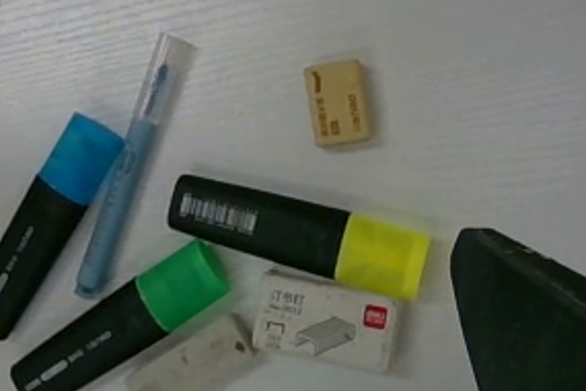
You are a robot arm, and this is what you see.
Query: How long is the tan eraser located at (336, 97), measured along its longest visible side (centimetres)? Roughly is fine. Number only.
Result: 3
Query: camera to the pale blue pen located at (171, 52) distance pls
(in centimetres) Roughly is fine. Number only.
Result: 35
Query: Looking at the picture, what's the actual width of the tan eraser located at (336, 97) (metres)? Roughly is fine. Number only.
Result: 0.02
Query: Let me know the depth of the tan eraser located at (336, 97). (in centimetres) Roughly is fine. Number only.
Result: 32
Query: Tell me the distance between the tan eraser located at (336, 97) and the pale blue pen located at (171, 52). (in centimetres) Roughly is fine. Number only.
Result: 7
